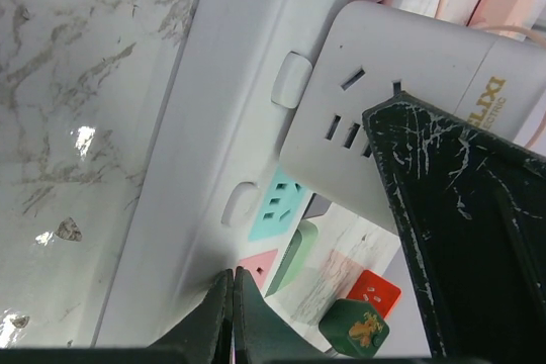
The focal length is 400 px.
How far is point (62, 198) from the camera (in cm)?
11.4
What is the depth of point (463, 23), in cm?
34.0
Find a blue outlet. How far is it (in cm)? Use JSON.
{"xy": [284, 196], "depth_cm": 15.6}
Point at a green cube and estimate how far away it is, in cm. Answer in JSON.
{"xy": [354, 328], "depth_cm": 47.2}
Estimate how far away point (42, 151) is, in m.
0.102
